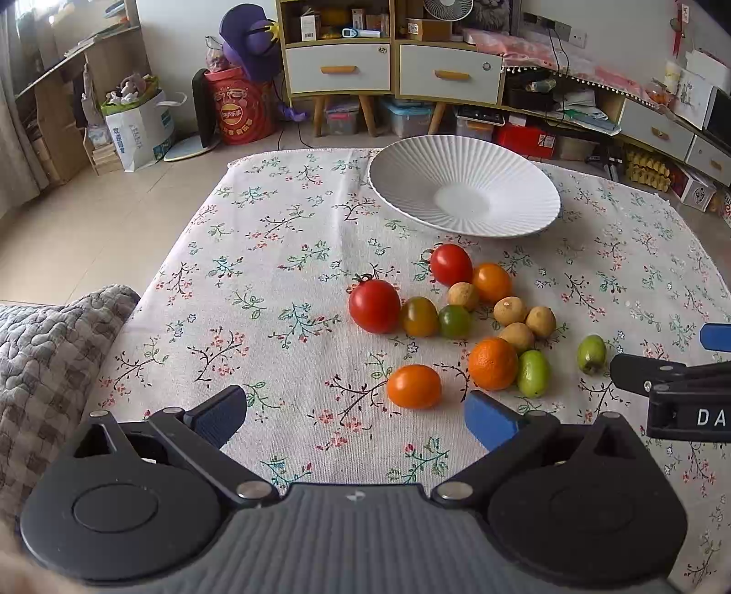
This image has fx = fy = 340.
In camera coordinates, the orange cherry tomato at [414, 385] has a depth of two hundred six millimetres.
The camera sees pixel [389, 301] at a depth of two hundred forty-three millimetres.
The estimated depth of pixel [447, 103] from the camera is one thousand twenty-three millimetres.
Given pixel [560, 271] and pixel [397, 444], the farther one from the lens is pixel [560, 271].
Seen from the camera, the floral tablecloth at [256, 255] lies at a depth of three hundred nineteen millimetres.
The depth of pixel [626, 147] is nine hundred seventy millimetres.
